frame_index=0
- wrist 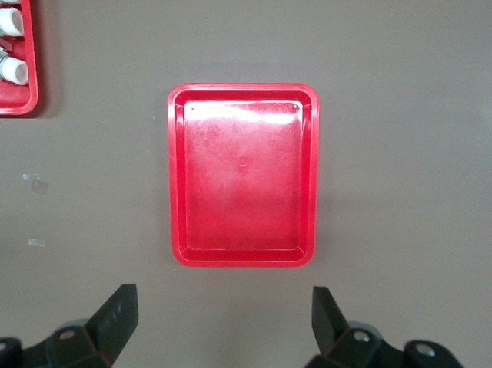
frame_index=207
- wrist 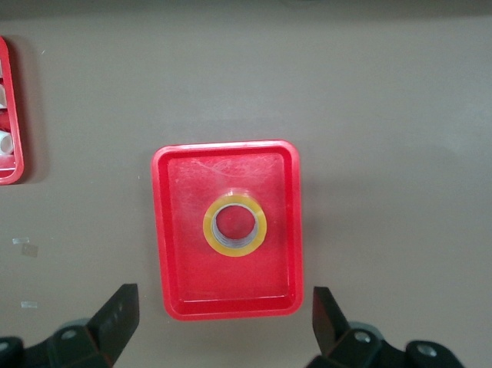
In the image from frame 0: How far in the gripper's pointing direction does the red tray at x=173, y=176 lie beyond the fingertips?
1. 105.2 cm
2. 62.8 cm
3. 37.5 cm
3. 37.5 cm
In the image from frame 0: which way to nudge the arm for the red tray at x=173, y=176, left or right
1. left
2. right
1. left
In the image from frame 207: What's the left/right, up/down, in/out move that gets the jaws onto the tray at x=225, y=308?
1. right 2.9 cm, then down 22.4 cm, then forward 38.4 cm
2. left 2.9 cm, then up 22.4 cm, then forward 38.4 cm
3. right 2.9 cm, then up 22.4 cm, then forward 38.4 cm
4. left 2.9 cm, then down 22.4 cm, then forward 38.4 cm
4. left 2.9 cm, then down 22.4 cm, then forward 38.4 cm
